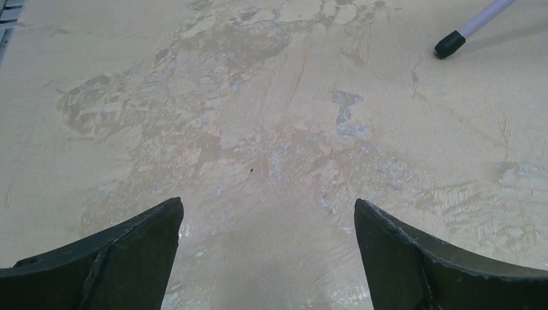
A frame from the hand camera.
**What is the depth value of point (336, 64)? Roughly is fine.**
roughly 0.32 m

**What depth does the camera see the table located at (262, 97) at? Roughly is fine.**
roughly 0.29 m

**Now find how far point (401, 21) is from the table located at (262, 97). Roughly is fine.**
roughly 0.20 m

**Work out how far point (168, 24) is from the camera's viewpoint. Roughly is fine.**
roughly 0.35 m

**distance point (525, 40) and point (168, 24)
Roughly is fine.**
roughly 0.42 m

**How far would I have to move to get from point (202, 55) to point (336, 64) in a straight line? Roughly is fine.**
roughly 0.15 m

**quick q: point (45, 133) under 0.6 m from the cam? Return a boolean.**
true

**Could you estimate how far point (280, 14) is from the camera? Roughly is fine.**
roughly 0.36 m

